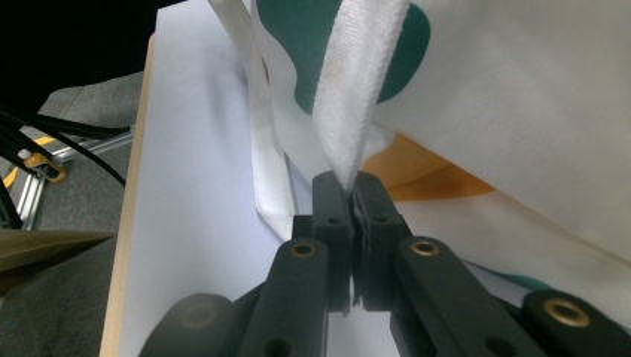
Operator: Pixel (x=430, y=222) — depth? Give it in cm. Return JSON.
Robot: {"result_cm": 17.7}
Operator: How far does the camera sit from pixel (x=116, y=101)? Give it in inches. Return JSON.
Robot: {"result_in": 57.0}
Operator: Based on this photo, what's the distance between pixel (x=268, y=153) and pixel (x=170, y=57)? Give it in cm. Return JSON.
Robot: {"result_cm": 19.1}
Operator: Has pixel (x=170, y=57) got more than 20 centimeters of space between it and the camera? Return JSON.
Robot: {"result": true}
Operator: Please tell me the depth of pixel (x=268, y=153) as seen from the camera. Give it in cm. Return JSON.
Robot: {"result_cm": 23.1}
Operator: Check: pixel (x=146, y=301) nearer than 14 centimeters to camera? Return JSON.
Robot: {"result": false}
